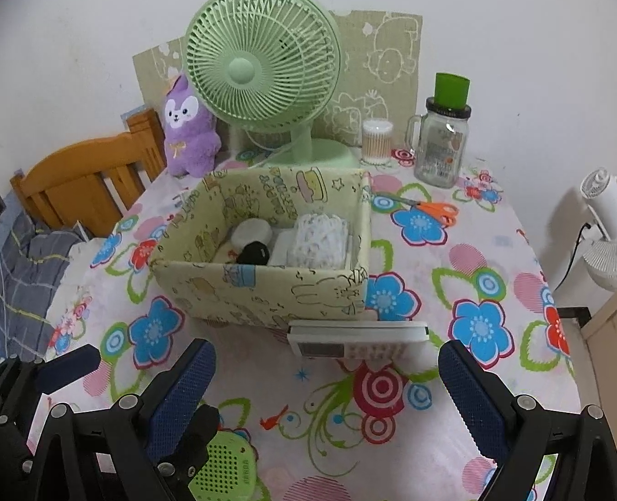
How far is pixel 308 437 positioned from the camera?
20.2 centimetres

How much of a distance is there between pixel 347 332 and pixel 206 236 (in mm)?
199

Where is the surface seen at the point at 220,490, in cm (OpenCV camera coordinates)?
(-7.9, 20.0, 16.4)

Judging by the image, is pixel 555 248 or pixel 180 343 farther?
pixel 555 248

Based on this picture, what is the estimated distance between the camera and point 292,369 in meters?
0.249

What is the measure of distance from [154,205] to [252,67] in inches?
13.01

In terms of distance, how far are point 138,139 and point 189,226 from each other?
441 mm

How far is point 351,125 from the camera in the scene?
0.520 meters

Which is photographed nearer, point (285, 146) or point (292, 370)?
point (292, 370)

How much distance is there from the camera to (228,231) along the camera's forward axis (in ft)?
1.211

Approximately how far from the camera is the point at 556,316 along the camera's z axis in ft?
0.781

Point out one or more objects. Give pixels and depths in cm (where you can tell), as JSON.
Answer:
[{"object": "white remote", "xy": [356, 341], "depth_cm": 22.0}, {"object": "wooden chair", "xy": [87, 178]}, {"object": "green-lidded glass jar", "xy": [443, 142]}, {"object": "pale yellow fabric box", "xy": [260, 288], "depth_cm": 21.8}, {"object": "purple plush", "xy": [190, 133], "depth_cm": 46.7}, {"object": "green case", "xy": [224, 471], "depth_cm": 17.6}]

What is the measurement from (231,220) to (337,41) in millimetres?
263

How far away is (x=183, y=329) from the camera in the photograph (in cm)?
28.7

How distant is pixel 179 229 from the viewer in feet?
0.893

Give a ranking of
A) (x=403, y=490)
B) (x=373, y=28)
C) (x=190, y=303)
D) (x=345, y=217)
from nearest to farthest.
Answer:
1. (x=403, y=490)
2. (x=190, y=303)
3. (x=345, y=217)
4. (x=373, y=28)

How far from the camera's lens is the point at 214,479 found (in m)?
0.170

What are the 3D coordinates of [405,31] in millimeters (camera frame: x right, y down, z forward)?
(161, -388, 361)
